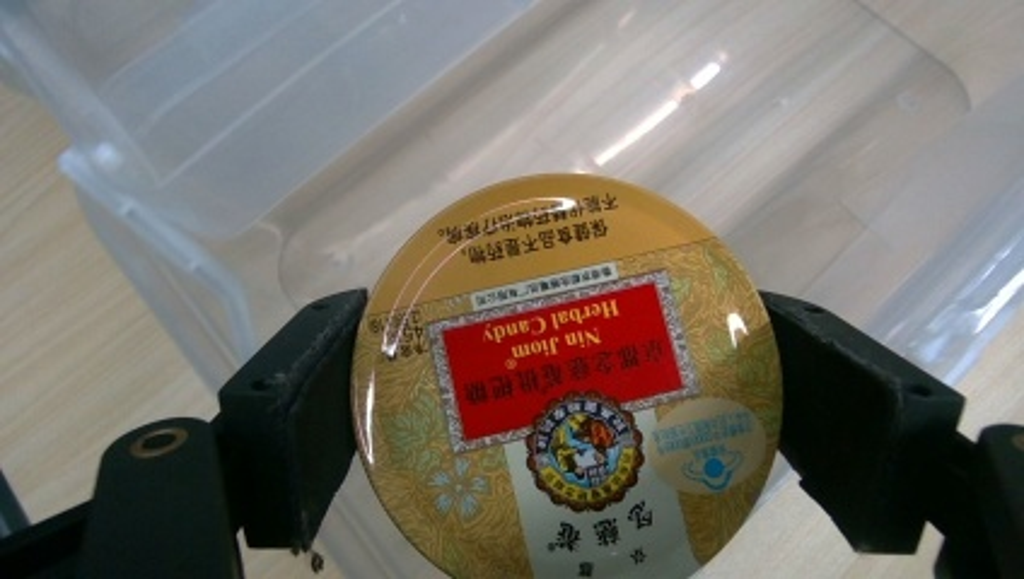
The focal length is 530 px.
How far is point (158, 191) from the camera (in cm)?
24.8
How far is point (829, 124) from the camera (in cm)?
24.6
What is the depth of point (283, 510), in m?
0.068
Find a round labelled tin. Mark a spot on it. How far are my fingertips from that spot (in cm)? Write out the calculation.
Where the fingertips would meet: pixel (556, 324), depth ≈ 11.4 cm
Round labelled tin: pixel (566, 379), depth ≈ 8.0 cm
Forward = object depth - fingertip depth = 8.0 - 11.4 = -3.4 cm
Right of the fingertips ≈ -0.1 cm
Down from the fingertips ≈ 0.6 cm
Total distance = √(forward² + right² + down²) = √((-3.4)² + (-0.1)² + 0.6²) = 3.5 cm
